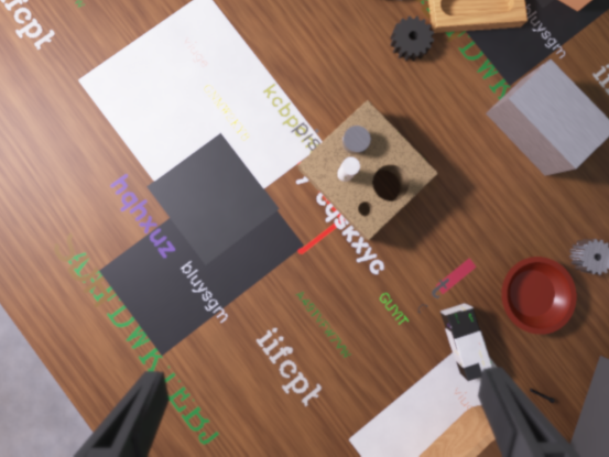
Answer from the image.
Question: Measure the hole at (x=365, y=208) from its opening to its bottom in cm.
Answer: 1.4

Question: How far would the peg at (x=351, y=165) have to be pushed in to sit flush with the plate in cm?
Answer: 4.5

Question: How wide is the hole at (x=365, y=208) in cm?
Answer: 1.2

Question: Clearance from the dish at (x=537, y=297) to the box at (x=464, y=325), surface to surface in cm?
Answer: 2.8

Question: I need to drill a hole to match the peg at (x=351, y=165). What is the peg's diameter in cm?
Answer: 1.2

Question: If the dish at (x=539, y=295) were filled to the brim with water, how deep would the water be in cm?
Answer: 1.0

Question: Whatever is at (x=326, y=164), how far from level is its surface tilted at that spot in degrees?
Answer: 0

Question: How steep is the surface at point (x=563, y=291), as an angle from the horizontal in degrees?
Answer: 52

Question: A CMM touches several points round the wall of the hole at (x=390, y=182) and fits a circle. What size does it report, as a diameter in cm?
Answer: 3.1

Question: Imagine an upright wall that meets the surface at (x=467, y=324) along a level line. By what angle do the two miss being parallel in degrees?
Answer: 90

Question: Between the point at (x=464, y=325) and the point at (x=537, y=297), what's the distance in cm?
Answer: 7.8

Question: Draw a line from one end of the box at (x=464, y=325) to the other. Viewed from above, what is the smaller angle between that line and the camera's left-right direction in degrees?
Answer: 73

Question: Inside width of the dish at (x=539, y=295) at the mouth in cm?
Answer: 5.7

